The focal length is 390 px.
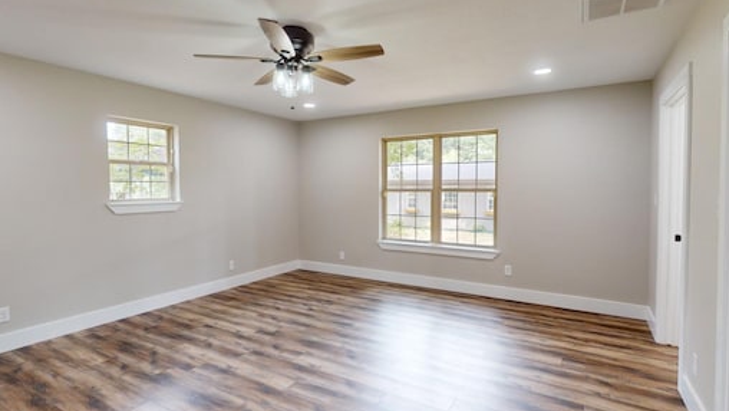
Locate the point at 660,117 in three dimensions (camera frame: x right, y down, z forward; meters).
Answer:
(2.57, -0.78, 3.60)

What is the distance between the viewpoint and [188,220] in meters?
4.59

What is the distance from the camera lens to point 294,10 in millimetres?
2340

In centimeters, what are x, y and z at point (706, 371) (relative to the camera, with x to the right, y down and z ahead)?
(184, 89, 229)

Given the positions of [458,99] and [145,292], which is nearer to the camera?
[145,292]

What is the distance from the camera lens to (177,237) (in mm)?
4464

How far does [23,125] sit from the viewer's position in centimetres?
311

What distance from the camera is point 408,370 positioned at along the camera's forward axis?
2996 mm

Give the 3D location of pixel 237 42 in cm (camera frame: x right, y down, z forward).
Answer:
(-97, -123, 282)

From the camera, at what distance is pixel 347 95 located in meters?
4.56

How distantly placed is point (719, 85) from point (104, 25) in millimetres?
3589

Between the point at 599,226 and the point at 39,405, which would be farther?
the point at 599,226

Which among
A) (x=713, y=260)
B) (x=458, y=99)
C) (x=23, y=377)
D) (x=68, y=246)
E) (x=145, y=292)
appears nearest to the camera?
(x=713, y=260)

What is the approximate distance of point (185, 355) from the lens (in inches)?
123

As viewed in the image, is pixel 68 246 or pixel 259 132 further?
pixel 259 132

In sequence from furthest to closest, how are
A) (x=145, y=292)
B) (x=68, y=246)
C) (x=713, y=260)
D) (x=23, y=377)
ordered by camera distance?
1. (x=145, y=292)
2. (x=68, y=246)
3. (x=23, y=377)
4. (x=713, y=260)

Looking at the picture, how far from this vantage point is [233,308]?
4349 mm

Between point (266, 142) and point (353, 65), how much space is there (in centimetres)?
273

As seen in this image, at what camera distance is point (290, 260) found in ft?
20.8

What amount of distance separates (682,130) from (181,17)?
3980 mm

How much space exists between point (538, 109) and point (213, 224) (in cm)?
424

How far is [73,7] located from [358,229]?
14.4ft

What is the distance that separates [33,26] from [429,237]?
4725 millimetres
